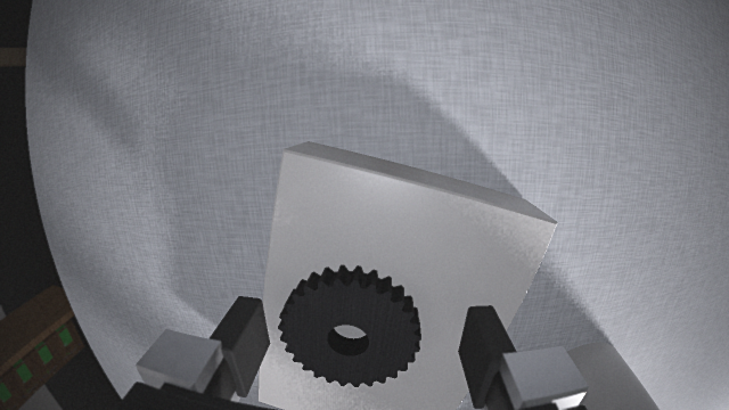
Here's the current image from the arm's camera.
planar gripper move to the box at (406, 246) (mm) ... right by 14 / up by 27
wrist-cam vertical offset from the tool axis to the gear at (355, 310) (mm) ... up by 7
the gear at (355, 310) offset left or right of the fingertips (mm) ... left by 3
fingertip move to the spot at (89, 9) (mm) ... left by 187 / up by 162 / forward by 57
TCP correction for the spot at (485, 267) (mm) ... right by 44 / up by 19
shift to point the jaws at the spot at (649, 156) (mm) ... right by 154 / up by 63
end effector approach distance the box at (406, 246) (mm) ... 13
